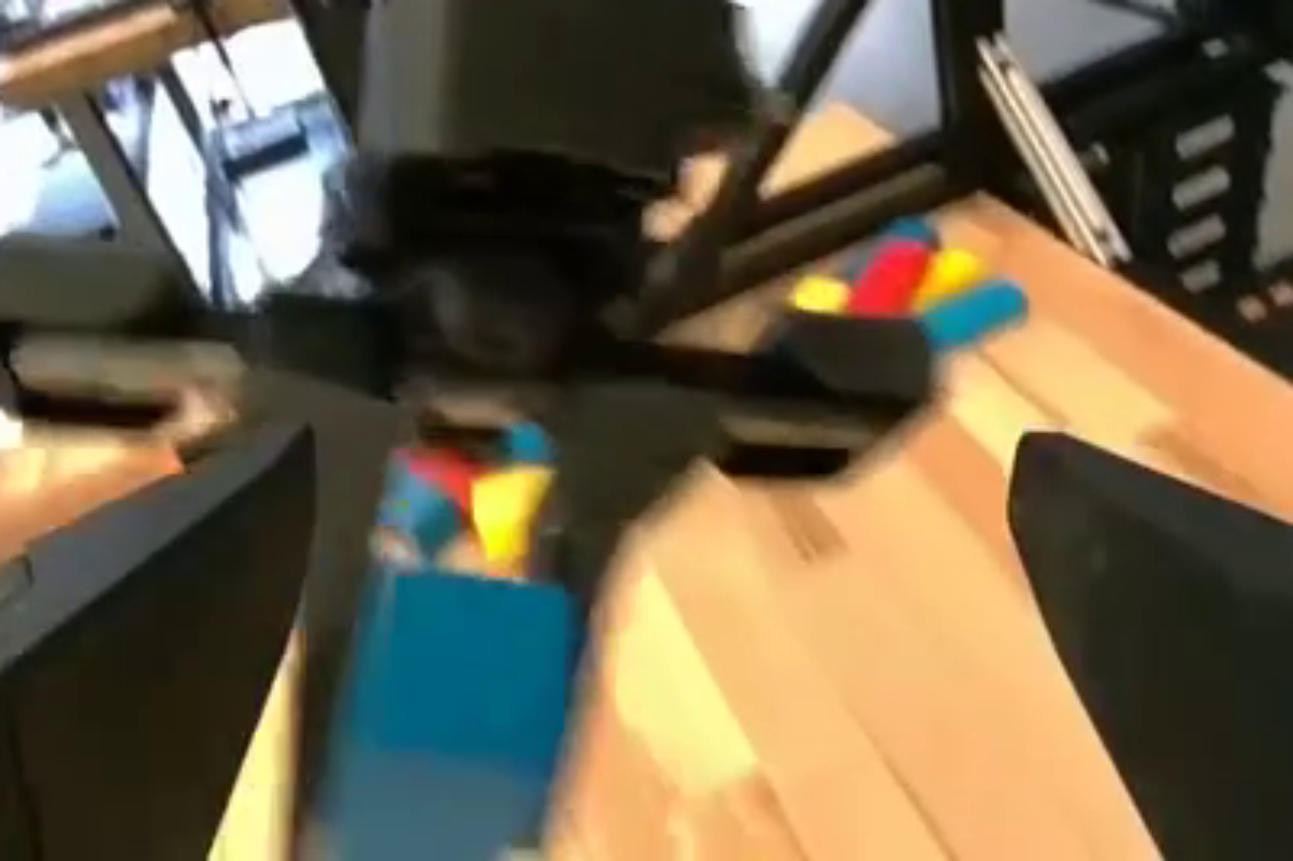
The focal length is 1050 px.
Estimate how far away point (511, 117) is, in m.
0.15
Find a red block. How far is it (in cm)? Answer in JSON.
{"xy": [898, 285], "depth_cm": 63.1}
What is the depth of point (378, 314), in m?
0.19
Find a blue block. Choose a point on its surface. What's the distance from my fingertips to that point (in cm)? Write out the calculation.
Where the fingertips would meet: at (670, 474), depth ≈ 11.0 cm
Blue block: at (453, 720), depth ≈ 14.5 cm
Forward = object depth - fingertip depth = 14.5 - 11.0 = 3.5 cm
Right of the fingertips ≈ -2.7 cm
Down from the fingertips ≈ 4.1 cm
Total distance = √(forward² + right² + down²) = √(3.5² + (-2.7)² + 4.1²) = 6.0 cm
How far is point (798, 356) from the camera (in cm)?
19.9
